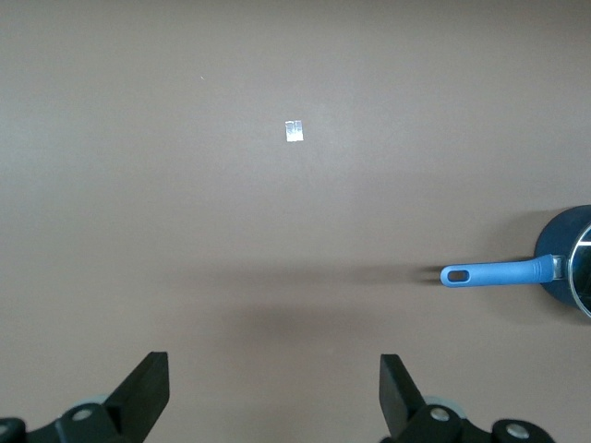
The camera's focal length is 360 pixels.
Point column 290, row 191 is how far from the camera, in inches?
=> 21.7 in.
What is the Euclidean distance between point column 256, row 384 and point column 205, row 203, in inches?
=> 12.0 in.
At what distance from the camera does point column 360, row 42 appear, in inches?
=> 20.7 in.
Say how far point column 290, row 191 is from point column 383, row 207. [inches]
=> 5.7 in.
